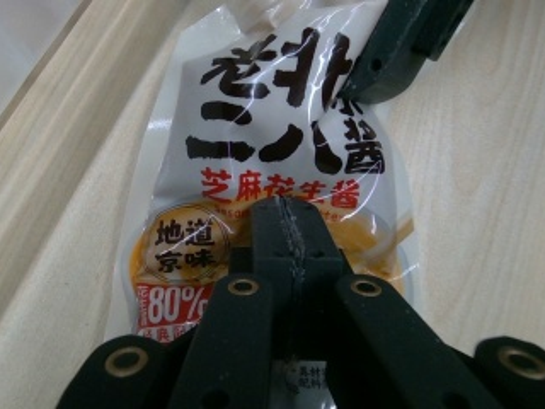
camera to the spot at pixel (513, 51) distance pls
around 5.9 inches

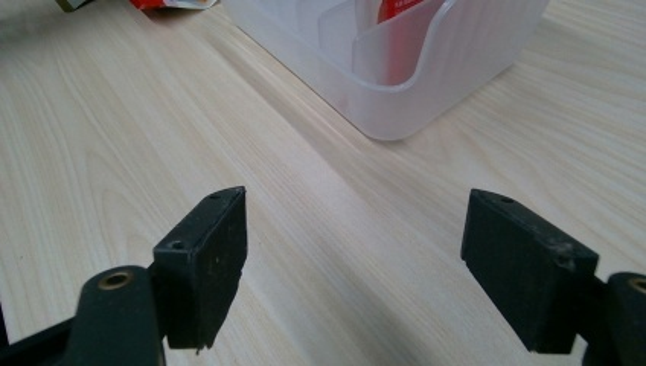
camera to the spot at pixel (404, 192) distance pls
around 7.2 inches

